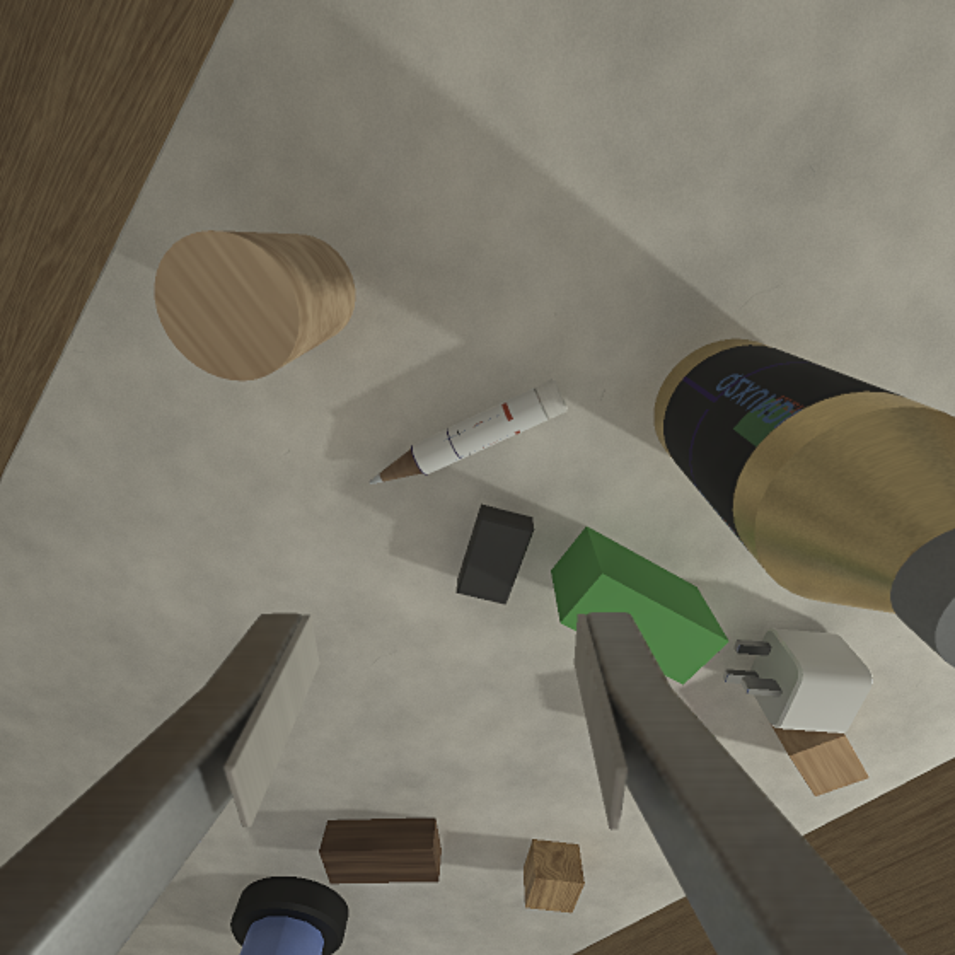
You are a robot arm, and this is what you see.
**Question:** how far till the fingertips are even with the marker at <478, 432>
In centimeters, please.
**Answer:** It's 12.9 cm.

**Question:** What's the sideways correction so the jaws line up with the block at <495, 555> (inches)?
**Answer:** Just about 0.5 in to the right.

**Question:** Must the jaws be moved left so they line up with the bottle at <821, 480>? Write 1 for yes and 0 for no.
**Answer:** 0

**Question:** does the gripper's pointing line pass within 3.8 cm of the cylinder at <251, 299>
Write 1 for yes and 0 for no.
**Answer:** 0

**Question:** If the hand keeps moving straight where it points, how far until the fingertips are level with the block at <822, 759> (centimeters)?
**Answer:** It's 12.1 cm.

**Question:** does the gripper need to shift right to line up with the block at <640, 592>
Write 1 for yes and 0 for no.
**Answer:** 1

